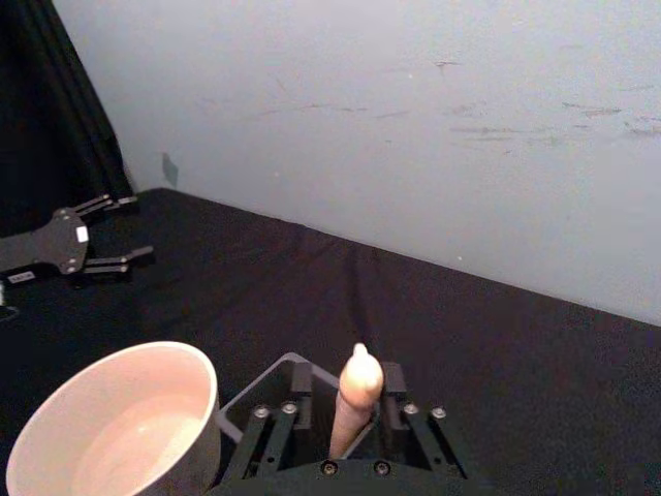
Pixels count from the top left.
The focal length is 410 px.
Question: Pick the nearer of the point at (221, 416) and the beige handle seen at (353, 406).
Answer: The beige handle seen at (353, 406).

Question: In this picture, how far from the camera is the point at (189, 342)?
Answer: 42.9 cm.

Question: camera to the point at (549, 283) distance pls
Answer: 40.0 cm.

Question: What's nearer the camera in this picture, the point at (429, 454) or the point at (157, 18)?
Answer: The point at (429, 454).

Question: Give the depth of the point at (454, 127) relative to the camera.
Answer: 38.7 cm.

